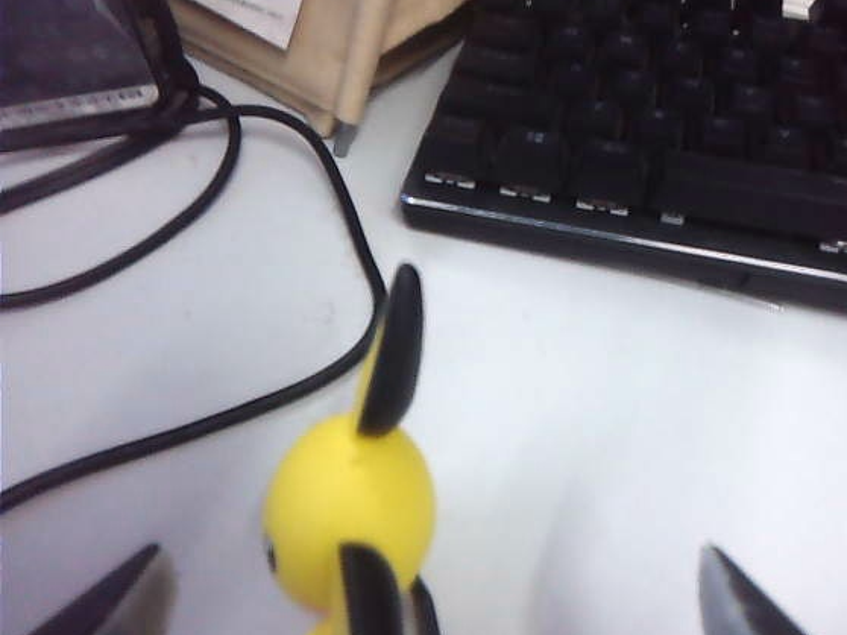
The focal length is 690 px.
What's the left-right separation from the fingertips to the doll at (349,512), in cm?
Left 1.4 cm
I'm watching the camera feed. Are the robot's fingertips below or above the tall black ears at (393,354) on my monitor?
Below
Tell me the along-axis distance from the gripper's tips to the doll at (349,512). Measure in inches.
Roughly 0.5 in
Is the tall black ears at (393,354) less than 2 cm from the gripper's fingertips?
No
